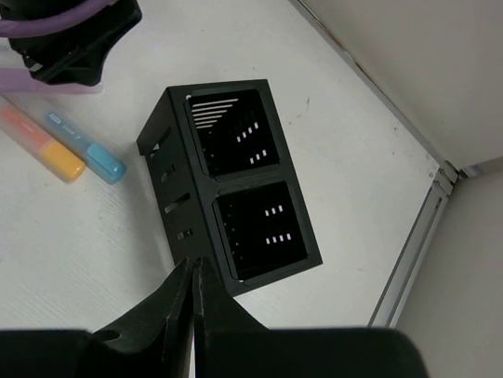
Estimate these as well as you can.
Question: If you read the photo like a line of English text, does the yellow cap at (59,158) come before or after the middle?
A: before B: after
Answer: A

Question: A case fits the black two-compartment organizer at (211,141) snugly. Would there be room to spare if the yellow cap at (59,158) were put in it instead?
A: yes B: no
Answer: A

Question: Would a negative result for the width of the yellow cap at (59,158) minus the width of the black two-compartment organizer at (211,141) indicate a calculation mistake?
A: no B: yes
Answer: A

